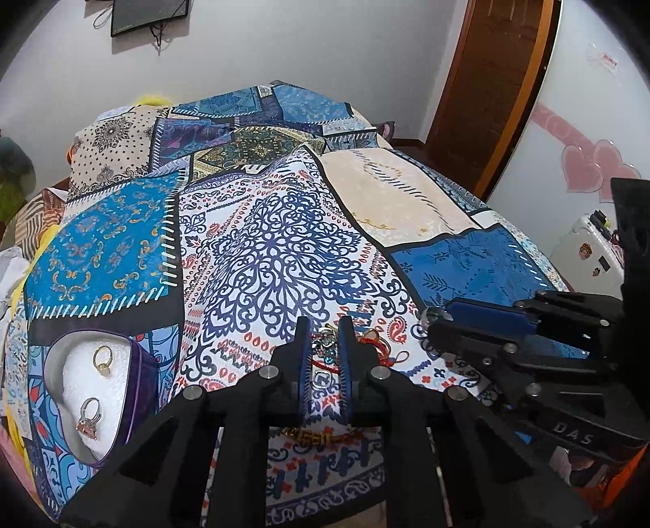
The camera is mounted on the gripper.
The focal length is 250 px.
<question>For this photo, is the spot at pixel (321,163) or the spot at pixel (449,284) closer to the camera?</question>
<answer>spot at pixel (449,284)</answer>
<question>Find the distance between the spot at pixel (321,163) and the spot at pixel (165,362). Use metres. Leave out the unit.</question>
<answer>0.248</answer>
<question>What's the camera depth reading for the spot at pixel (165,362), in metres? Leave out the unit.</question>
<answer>0.139</answer>
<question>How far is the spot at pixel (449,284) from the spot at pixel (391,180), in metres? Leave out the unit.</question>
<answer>0.182</answer>
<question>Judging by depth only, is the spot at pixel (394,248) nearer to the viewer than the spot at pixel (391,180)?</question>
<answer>yep</answer>
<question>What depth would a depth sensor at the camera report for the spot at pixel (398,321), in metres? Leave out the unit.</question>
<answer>0.145</answer>
